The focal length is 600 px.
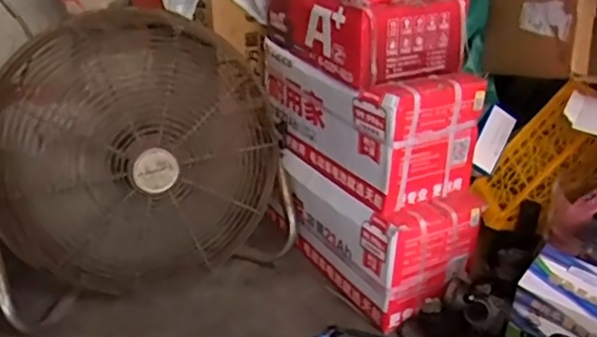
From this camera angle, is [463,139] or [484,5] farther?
[484,5]

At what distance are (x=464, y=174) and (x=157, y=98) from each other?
53.9 centimetres

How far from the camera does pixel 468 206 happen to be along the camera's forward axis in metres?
1.032

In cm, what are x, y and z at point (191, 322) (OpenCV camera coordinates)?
(-18.1, 26.0, 102.7)

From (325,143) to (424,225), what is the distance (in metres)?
0.243

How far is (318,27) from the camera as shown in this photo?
983mm

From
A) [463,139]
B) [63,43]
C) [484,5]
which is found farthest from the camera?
[484,5]

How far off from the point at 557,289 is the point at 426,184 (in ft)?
0.923

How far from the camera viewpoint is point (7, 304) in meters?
0.930

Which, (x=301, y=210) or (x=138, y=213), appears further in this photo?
(x=301, y=210)

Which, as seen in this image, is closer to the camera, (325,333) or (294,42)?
(325,333)

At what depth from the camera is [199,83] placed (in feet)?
3.220

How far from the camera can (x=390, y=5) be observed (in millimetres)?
876

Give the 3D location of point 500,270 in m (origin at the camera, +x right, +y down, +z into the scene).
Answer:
(0.354, 0.178, 1.028)

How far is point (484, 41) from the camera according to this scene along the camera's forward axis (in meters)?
1.191

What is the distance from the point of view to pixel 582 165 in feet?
3.328

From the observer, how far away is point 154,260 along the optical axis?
1.017 meters

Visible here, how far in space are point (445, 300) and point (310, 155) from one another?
36.5cm

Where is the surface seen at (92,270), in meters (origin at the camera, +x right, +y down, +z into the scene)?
(-0.319, 0.159, 0.957)

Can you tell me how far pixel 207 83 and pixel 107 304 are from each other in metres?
0.415

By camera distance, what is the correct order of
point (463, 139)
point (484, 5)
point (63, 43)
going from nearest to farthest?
point (63, 43), point (463, 139), point (484, 5)

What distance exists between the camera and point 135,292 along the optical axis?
103.6 cm

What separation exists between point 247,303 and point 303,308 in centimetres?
10.4
